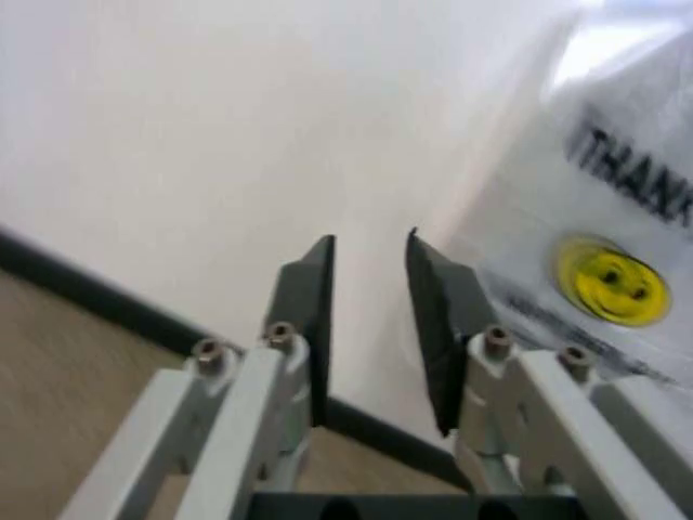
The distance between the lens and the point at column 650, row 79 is 30.0 centimeters.
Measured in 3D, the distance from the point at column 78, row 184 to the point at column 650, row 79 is 57.5 centimeters.
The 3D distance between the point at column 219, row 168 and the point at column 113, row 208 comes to 14.0 centimeters.
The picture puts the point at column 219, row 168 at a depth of 37.9 centimeters.
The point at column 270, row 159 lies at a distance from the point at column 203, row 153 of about 7.2 centimeters.
